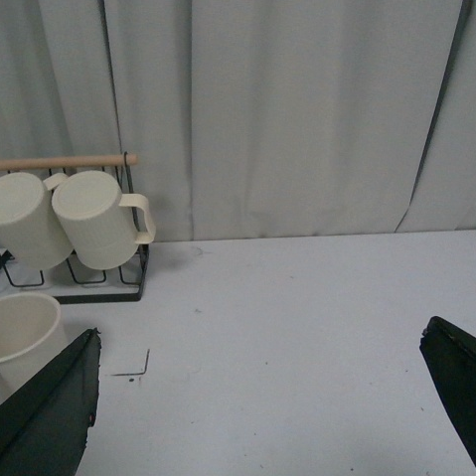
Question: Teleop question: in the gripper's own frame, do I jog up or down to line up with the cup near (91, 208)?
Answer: down

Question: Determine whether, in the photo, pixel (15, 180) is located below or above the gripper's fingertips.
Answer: above

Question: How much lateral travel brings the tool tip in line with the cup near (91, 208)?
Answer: left: 13.9 centimetres

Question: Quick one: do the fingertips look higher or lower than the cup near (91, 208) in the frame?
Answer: lower

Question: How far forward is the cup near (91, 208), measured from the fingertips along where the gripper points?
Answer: 30.8 centimetres

